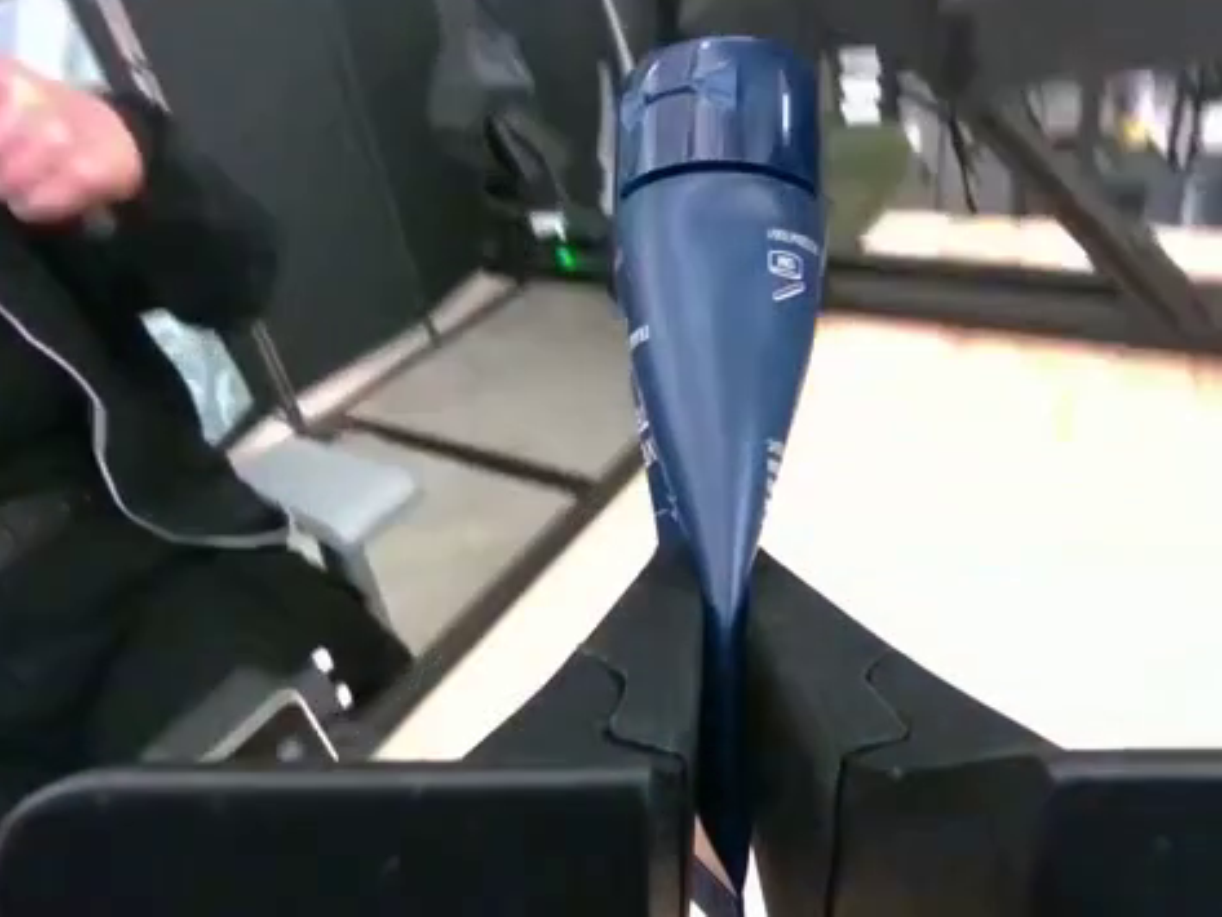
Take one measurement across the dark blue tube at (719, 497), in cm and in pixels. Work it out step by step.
Physical size ~ 9.8 cm
Opposite edges: (719, 40), (719, 853)
Size in pixels = 853 - 40 = 813 px
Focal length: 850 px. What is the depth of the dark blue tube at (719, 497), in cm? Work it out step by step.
Distance = focal length * physical size / size in pixels = 850 * 9.8 / 813 = 10.2 cm
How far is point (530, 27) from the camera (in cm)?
63.1
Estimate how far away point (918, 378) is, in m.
0.480
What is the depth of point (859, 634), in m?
0.079
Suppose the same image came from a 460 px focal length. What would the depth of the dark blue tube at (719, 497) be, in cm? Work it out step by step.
Distance = focal length * physical size / size in pixels = 460 * 9.8 / 813 = 5.5 cm
